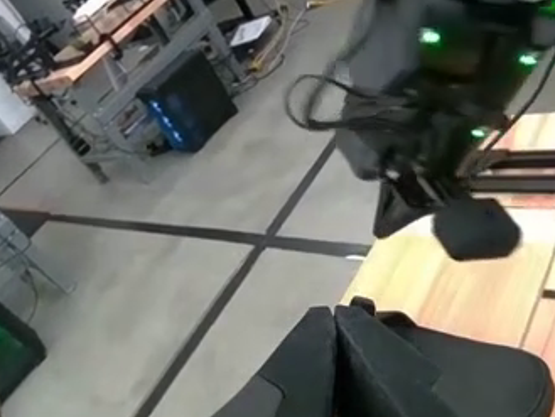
camera to point (309,147) distance pls
[cm] Answer: Its depth is about 294 cm.
Give the 3D distance separating point (43,21) and point (215,254). [cm] Answer: 195 cm
Measured from the camera, is point (162,213) farther than point (230,377)? Answer: yes
What's the distance between point (184,203) and point (162,213) (cm)? Answer: 15 cm
